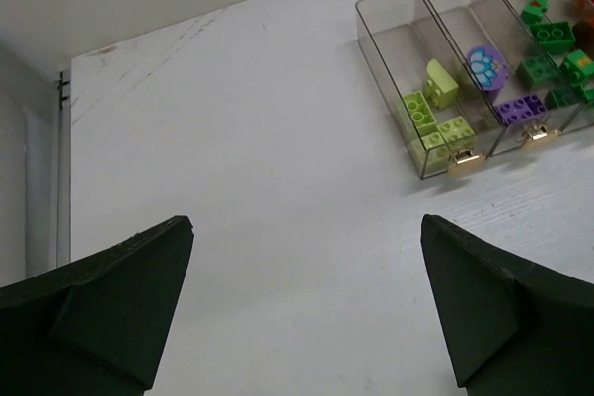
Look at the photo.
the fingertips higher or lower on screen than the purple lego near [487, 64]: Lower
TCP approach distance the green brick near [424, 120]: 10 inches
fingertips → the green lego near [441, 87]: 13 inches
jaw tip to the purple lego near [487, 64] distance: 15 inches
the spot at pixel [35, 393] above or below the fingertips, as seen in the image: Below
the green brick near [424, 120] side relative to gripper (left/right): Right
